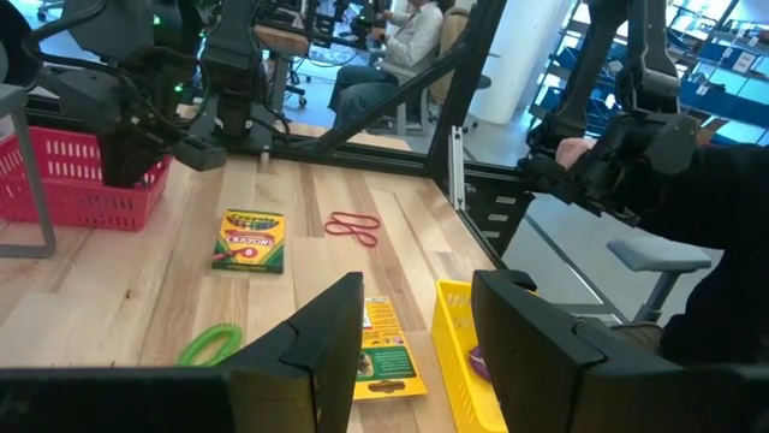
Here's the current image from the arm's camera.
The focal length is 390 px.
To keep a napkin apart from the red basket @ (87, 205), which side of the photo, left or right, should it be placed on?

Right

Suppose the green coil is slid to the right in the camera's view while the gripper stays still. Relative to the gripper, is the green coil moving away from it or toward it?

Toward it

